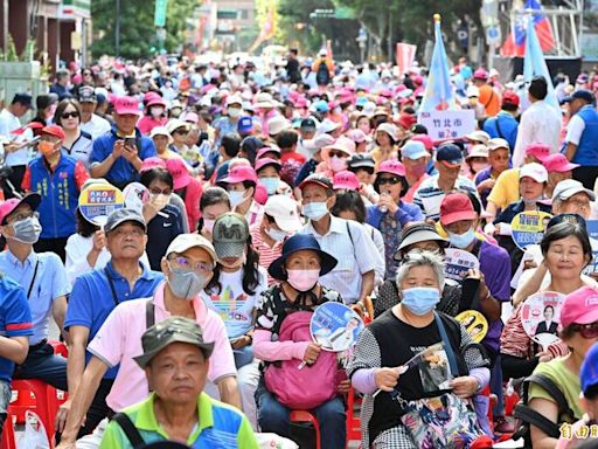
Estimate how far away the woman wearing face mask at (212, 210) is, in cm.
1147.7
